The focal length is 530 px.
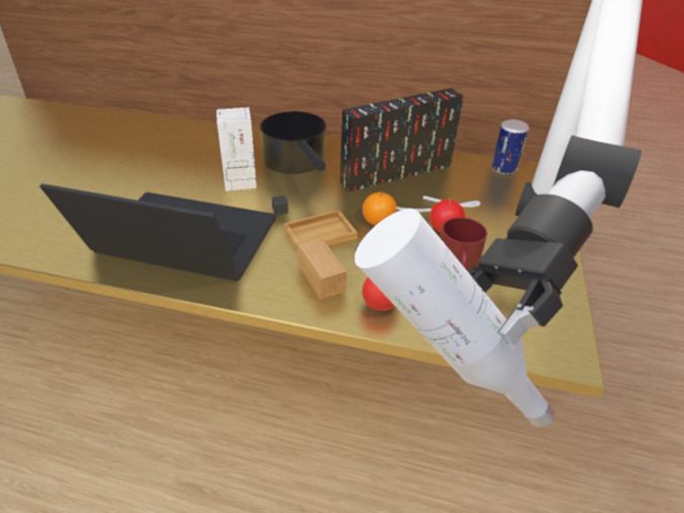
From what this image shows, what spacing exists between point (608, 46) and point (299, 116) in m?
0.862

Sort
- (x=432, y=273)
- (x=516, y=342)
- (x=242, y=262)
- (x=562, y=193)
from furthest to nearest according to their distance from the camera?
(x=242, y=262)
(x=562, y=193)
(x=516, y=342)
(x=432, y=273)

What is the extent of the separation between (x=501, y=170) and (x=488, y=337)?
0.934 meters

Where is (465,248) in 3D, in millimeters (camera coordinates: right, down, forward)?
(232, -14, 1018)

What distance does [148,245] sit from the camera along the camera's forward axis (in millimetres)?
1003

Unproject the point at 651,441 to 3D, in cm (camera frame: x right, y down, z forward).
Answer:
(83.7, 50.0, 149.9)

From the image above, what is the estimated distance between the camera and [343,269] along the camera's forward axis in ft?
3.270

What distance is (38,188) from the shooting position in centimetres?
127.2

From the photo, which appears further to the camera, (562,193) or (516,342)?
(562,193)

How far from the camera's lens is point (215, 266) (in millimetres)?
1006

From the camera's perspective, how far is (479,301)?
52.7cm

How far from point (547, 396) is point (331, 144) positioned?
0.963 meters

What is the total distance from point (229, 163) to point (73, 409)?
86.5cm

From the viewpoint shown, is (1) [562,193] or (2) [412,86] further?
(2) [412,86]

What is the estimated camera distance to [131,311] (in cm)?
178.6

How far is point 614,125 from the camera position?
0.635m

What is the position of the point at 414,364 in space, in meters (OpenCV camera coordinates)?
(0.224, 0.335, 1.664)

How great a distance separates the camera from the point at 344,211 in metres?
1.238

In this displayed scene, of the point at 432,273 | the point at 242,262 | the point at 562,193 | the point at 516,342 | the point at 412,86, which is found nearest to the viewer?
the point at 432,273

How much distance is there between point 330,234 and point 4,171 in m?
0.883

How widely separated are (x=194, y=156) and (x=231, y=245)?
43.0 centimetres

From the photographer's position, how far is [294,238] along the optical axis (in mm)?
1128
